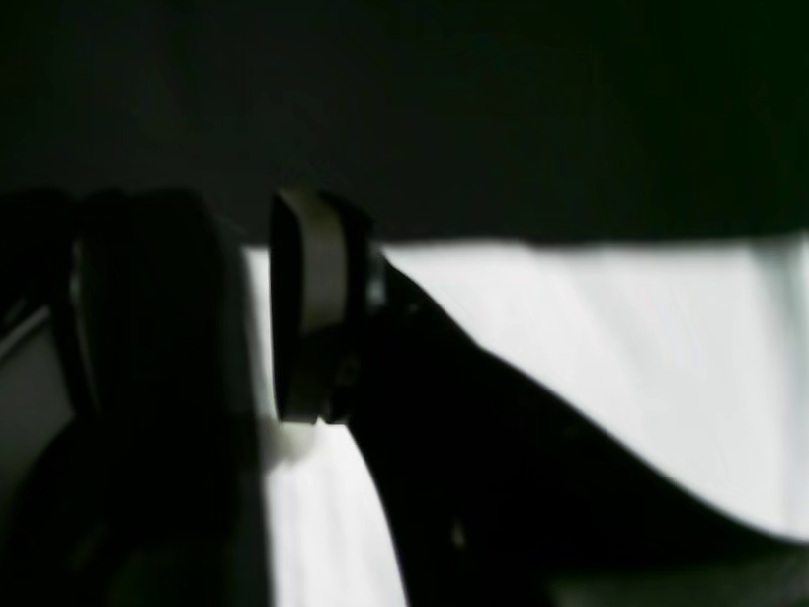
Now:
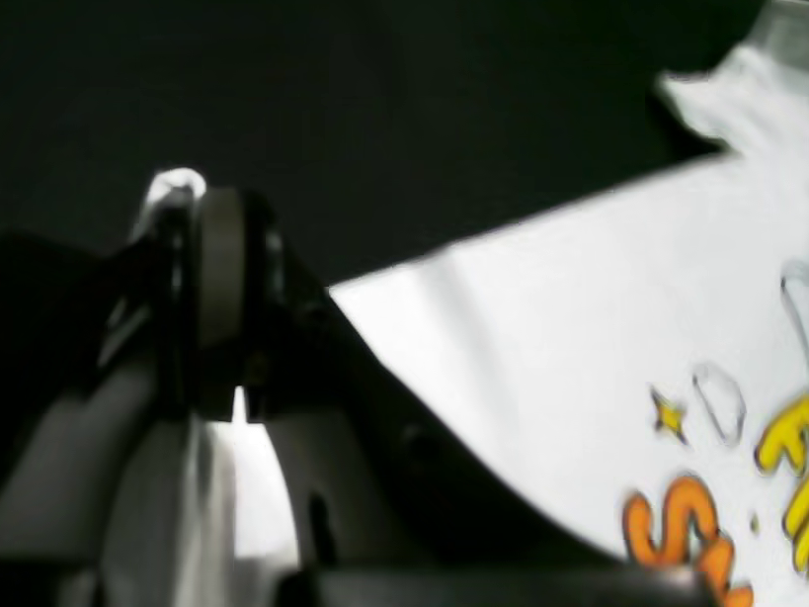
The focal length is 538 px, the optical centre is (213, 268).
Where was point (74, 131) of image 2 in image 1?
[451, 26]
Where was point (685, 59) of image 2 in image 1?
out of view
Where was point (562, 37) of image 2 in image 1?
out of view
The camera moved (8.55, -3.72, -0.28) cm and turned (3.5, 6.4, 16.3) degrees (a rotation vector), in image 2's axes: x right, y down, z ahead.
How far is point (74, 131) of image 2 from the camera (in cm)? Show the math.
Match in image 1: (451, 26)
Lens distortion: small
Without the rotation = (451, 26) rotated by (-3.5, -6.4, -16.3) degrees = (311, 27)
Parallax in x = 311 − 74 = 237 px
Pixels from centre = 311 − 213 = 98 px
Depth = (focal length × move right − pixels from centre × move ahead) / parallax = (538 × 8.55 − 98 × (-0.28)) / 237 = (4599.9 − (-27.44)) / 237 = 4627.34 / 237 = 19.5 cm
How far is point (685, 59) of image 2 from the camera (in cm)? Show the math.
Match in image 1: out of view, so can't triangulate
Depth by eye ≈ 32.1 cm
